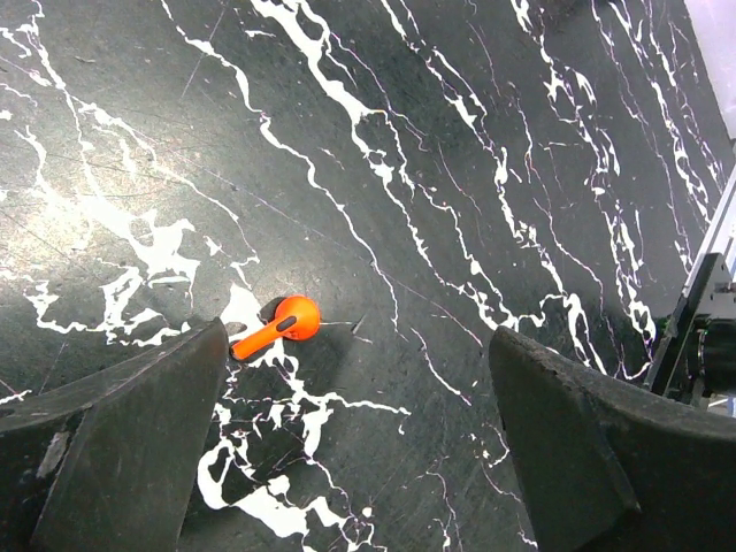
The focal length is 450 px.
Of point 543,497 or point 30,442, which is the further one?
point 543,497

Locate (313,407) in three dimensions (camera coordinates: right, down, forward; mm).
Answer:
(-18, 49, 172)

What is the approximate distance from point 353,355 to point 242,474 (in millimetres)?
60

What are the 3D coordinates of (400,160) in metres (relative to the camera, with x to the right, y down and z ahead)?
(0.019, -0.054, 0.203)

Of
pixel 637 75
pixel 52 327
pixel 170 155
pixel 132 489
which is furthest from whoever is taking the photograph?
pixel 637 75

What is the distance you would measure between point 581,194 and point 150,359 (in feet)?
0.90

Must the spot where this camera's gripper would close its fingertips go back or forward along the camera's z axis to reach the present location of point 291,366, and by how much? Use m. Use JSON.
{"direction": "forward", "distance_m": 0.018}

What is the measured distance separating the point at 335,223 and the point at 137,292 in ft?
0.26

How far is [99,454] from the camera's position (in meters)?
0.08

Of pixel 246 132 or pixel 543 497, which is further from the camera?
pixel 246 132

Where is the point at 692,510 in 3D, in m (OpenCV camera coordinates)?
(0.043, 0.030, 0.058)

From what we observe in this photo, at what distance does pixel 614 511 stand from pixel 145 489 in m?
0.09

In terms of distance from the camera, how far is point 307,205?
17.5 cm

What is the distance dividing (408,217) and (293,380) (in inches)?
3.47

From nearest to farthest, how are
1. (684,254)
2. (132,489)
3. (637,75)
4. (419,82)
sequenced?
(132,489)
(419,82)
(637,75)
(684,254)

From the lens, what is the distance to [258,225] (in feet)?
0.54

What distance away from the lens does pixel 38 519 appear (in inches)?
2.67

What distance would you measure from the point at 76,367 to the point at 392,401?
4.68 inches

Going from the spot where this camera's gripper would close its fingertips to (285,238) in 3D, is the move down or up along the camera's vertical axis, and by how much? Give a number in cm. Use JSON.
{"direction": "up", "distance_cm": 3.4}

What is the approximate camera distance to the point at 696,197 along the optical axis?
398 millimetres

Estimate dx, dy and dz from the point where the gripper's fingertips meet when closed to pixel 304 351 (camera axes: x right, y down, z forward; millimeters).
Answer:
(-19, 8, 22)

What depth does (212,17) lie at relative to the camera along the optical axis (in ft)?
0.52

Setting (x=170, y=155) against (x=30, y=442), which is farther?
(x=170, y=155)

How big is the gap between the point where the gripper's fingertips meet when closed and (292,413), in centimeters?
4.2

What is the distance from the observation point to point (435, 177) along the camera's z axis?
0.21 m

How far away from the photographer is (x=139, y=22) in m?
0.14

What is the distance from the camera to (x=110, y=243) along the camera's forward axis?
13.6 cm
